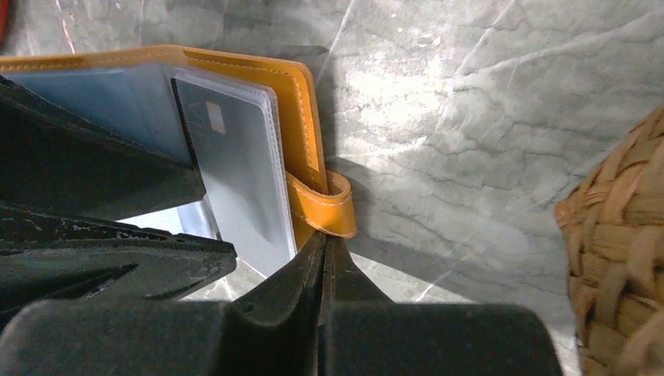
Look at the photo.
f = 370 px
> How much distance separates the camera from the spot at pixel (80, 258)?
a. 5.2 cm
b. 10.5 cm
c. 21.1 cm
b. 10.5 cm
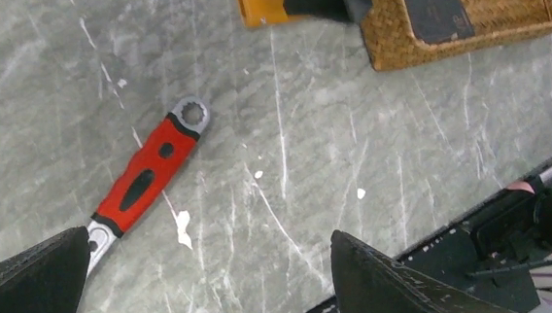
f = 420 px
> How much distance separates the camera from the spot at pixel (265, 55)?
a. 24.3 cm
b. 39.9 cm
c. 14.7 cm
b. 39.9 cm
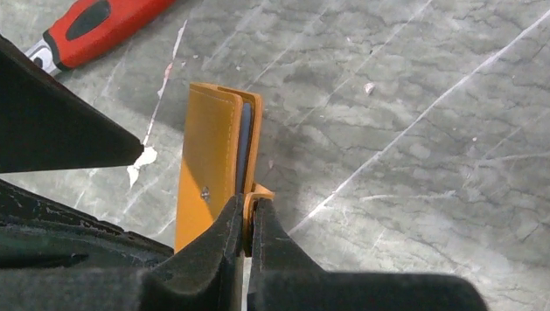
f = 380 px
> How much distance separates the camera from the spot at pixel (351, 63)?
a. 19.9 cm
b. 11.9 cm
a. 19.9 cm
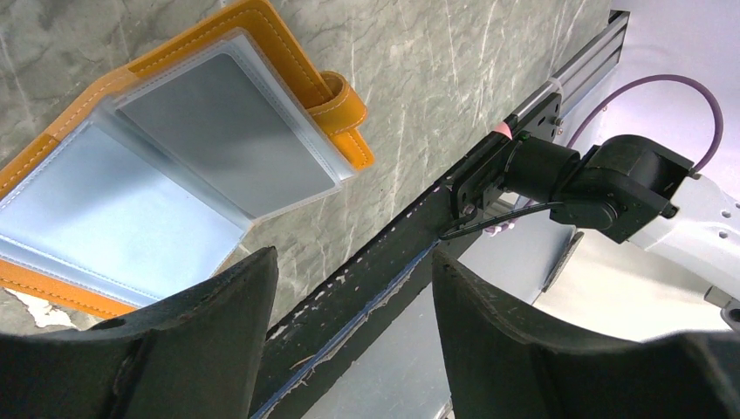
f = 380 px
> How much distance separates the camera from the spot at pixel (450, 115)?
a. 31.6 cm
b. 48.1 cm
a. 31.6 cm
